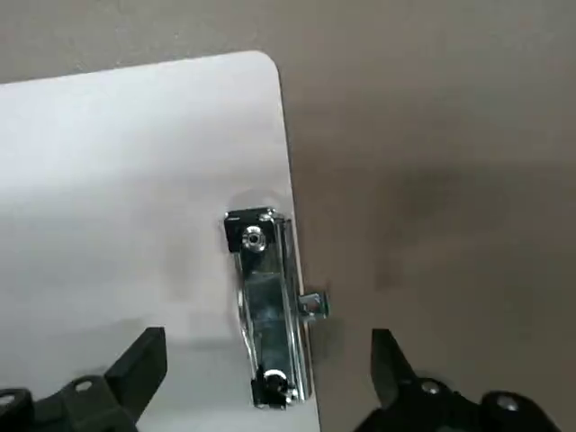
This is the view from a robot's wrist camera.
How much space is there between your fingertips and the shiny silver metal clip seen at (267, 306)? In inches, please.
0.5 in

